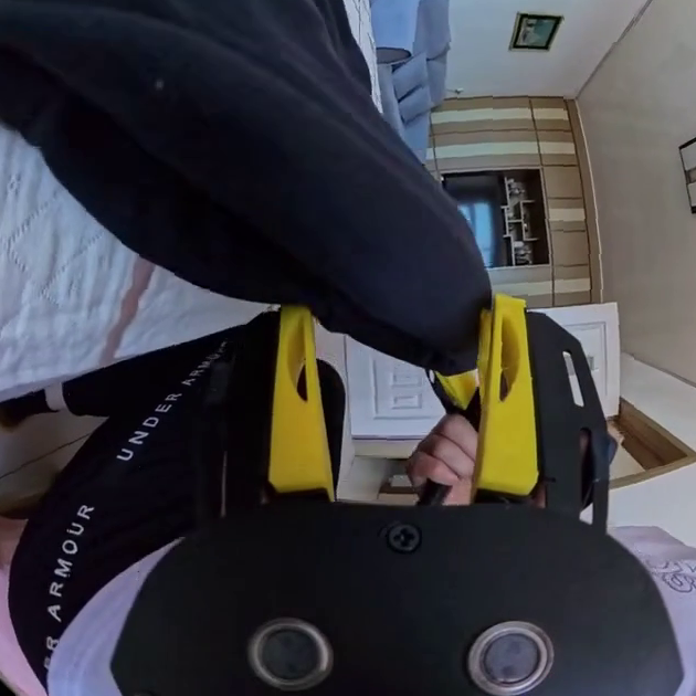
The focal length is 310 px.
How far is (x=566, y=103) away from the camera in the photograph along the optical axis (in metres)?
2.555

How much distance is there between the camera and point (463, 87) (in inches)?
110.34

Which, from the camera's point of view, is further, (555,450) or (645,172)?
(645,172)

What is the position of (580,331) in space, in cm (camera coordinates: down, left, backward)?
(-6.2, -164.8, -181.5)

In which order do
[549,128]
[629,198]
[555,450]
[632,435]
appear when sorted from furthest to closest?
[549,128], [629,198], [632,435], [555,450]

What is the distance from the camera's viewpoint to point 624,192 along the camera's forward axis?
2151 mm

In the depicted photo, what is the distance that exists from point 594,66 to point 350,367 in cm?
423.1

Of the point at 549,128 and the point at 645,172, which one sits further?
the point at 549,128

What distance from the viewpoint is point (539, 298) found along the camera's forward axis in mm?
3382

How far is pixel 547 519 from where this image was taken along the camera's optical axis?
0.048 m

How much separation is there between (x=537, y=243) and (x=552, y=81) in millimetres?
2180

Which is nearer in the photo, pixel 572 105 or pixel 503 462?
pixel 503 462

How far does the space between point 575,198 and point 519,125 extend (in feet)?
3.994

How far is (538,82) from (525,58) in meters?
0.590

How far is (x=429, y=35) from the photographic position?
164.2 cm

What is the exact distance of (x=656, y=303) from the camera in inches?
79.96

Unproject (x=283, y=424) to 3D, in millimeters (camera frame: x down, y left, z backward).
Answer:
(20, 17, -79)

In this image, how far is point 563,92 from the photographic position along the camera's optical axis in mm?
2417

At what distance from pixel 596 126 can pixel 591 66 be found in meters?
0.756

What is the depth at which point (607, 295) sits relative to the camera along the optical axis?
292.7 centimetres

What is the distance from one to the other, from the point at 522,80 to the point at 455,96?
0.925m

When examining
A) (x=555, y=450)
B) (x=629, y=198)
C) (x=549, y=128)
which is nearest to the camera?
(x=555, y=450)

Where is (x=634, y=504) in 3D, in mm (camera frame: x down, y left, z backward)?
(831, -1314, -980)
